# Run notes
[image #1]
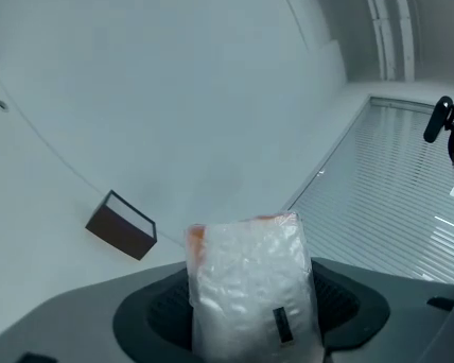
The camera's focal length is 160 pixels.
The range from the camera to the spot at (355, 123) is 90.0 centimetres.
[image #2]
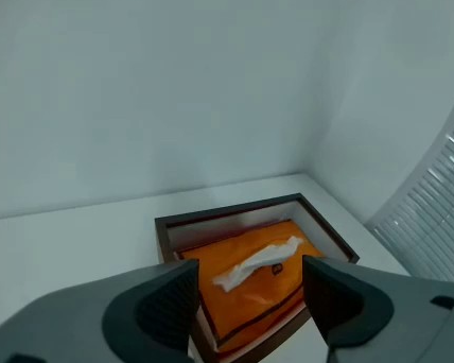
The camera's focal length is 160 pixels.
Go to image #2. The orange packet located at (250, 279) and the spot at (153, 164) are 25.0 centimetres apart.
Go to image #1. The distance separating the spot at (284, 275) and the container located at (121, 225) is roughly 54.9 centimetres.
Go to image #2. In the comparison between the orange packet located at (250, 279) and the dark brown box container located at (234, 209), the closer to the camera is the orange packet.
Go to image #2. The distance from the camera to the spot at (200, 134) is 29.1 centimetres.
